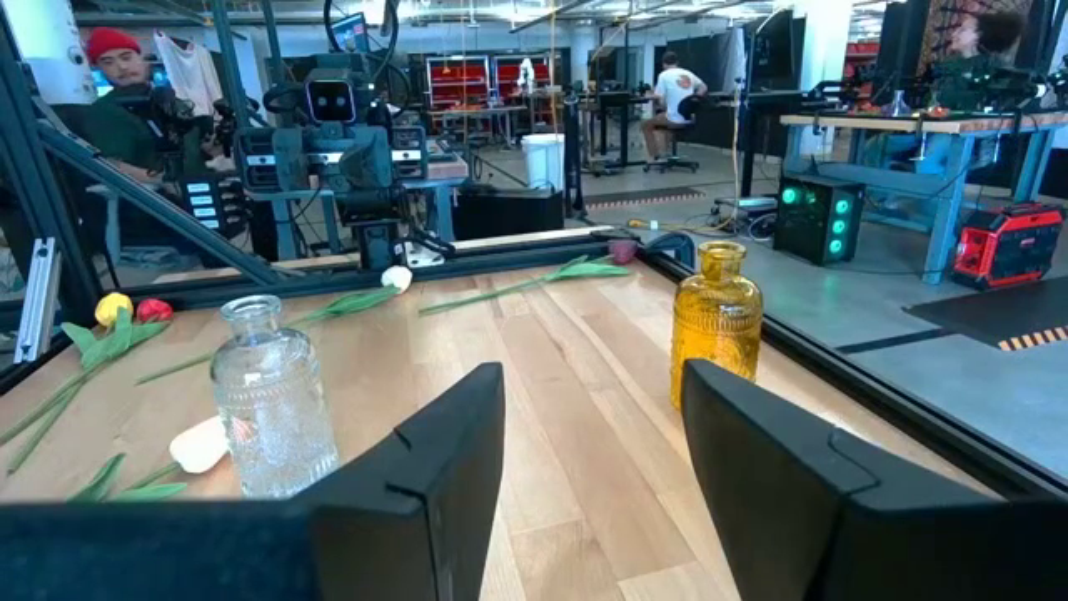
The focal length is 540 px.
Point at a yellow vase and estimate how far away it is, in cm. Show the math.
Pixel: (718, 297)
Opposite edges: (675, 323), (760, 328)
Span in pixels = sqrt((760 - 675)^2 + (328 - 323)^2) = 85 px
True span ≈ 5.8 cm
Depth = focal length * true span / span in pixels = 540 * 5.8 / 85 = 36.8 cm
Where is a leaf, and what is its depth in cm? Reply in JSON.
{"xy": [94, 486], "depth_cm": 37.2}
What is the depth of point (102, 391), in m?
0.50
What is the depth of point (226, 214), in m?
2.01
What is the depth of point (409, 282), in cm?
73.7
